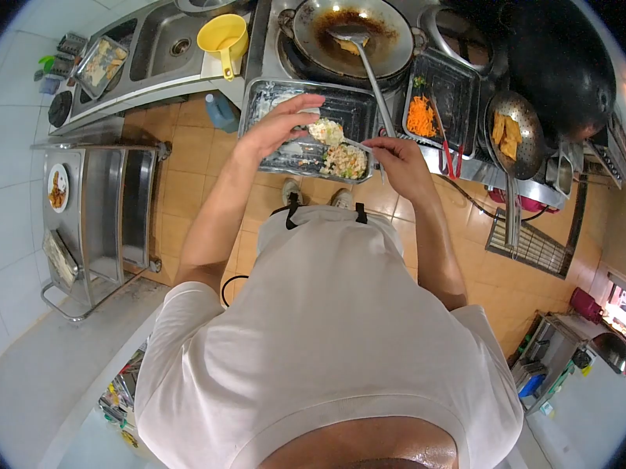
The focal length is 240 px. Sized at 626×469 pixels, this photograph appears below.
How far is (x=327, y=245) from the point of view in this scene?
0.327 m

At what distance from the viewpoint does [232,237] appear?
392 millimetres

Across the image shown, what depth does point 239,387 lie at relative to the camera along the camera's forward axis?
0.484ft

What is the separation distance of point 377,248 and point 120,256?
1.315 metres

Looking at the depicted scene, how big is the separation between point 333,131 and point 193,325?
1.117 feet

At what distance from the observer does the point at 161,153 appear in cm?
120.6

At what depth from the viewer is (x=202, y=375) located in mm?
158

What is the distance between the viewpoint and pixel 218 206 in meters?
0.360

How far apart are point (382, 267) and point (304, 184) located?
1178 mm

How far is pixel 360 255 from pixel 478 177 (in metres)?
0.607

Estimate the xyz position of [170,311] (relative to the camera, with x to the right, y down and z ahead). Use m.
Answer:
(-0.183, 0.098, 0.260)

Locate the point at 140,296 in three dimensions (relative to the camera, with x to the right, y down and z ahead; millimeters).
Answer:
(-1224, 427, 1349)

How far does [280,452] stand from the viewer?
0.109m

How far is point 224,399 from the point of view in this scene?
13.9 cm

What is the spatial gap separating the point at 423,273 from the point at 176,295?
0.398 m

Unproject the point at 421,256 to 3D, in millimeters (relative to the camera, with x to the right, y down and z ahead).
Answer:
(187, 37, 383)

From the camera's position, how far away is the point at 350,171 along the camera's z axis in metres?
0.596
